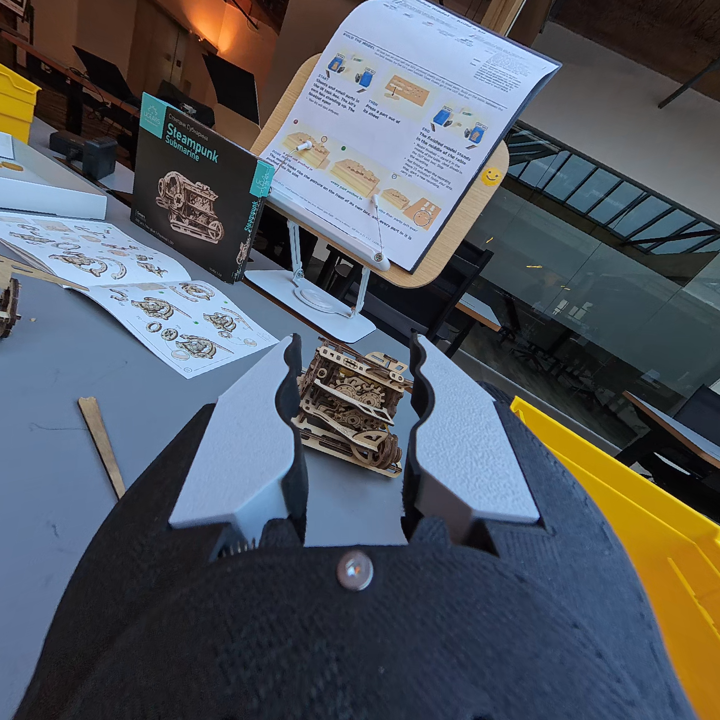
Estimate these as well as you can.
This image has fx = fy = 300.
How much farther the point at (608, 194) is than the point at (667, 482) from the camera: 126 cm.
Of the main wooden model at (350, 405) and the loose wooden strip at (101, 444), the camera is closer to the loose wooden strip.
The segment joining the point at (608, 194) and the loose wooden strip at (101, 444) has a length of 452 cm.
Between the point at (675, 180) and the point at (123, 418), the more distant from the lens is the point at (675, 180).
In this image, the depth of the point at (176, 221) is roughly 44 cm.
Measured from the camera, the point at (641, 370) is 357 cm away.
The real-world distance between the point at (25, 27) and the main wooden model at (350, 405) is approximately 552 cm.
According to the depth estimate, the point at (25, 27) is 304 cm from the camera.
